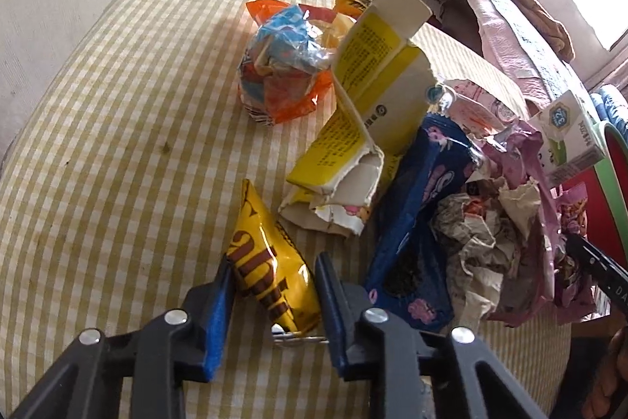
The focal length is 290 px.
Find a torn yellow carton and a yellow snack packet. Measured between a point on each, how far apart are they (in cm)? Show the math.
Torn yellow carton: pixel (375, 117), depth ≈ 13.7 cm
Yellow snack packet: pixel (270, 265), depth ≈ 10.2 cm
Gap across the image ≈ 8.0 cm
Depth gap = 13.7 - 10.2 = 3.5 cm
Total distance = sqrt(gap across the image^2 + depth gap^2) = sqrt(8.0^2 + 3.5^2) = 8.7 cm
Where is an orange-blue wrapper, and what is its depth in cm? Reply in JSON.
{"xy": [289, 70], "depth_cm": 11.9}
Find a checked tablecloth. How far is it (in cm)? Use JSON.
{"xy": [113, 156], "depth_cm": 13.4}
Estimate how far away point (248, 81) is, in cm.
13.3
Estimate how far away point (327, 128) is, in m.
0.14
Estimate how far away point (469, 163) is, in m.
0.14
